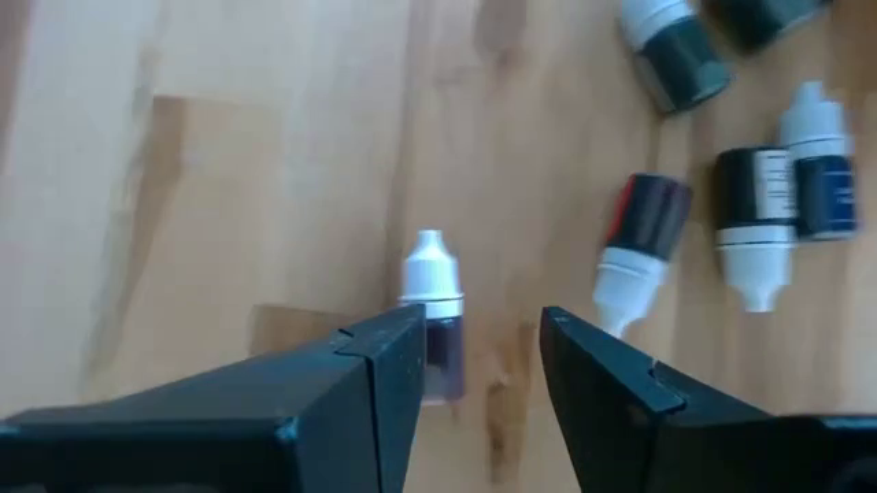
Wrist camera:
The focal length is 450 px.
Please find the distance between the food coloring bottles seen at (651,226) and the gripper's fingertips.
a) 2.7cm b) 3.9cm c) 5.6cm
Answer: c
